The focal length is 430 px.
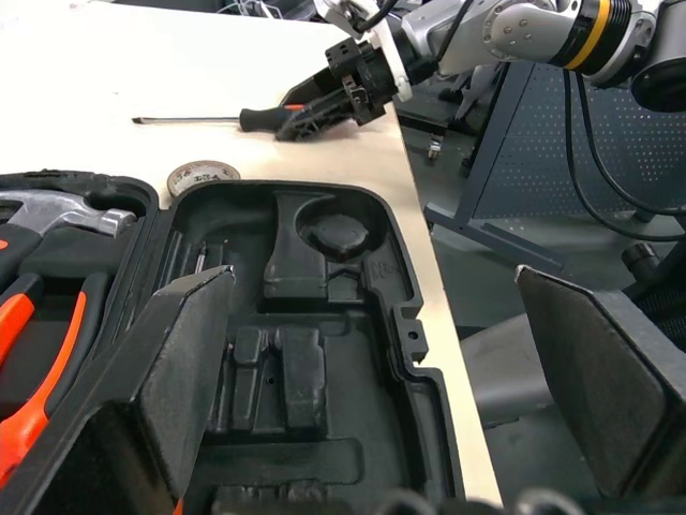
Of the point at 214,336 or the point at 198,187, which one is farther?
the point at 198,187

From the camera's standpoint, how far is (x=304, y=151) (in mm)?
356

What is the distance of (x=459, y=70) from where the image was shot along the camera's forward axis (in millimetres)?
360

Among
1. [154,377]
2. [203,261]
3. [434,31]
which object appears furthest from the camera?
[434,31]

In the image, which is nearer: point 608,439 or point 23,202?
point 608,439

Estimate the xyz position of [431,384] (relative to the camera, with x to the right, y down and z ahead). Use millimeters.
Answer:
(41, 58, 195)

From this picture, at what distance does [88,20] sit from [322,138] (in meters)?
0.32

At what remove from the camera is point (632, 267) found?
1.968 ft

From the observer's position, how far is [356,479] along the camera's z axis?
183 millimetres

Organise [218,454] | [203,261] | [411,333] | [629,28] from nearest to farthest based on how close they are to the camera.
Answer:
[218,454] < [411,333] < [203,261] < [629,28]

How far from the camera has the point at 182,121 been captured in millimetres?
359

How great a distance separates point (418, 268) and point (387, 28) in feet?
0.67

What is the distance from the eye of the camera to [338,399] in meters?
0.21

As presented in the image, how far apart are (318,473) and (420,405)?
0.05 m

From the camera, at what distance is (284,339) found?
20.8cm

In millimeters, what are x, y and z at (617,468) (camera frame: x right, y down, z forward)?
(44, 34, 67)

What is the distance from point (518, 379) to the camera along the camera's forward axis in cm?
40.2

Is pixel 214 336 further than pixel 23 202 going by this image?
No

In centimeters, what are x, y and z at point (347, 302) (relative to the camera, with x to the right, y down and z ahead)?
(0.3, 2.5, 24.3)

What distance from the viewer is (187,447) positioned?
0.07m

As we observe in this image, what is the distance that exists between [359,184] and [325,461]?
21.1cm

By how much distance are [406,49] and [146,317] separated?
13.67 inches

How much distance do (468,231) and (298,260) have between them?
1.20m
